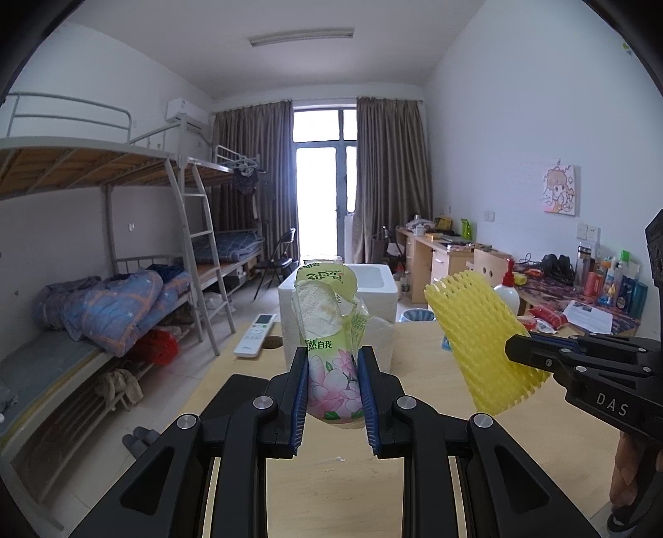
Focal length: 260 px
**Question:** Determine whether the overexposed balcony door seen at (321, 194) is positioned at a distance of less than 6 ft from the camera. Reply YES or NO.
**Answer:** NO

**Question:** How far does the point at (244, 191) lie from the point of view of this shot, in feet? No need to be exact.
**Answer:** About 9 ft.

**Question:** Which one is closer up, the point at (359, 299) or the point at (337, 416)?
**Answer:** It's the point at (337, 416).

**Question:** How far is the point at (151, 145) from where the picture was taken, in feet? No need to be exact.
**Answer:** I'd say 7 ft.

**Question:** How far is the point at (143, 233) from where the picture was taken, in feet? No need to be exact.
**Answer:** Roughly 7 ft from the viewpoint.

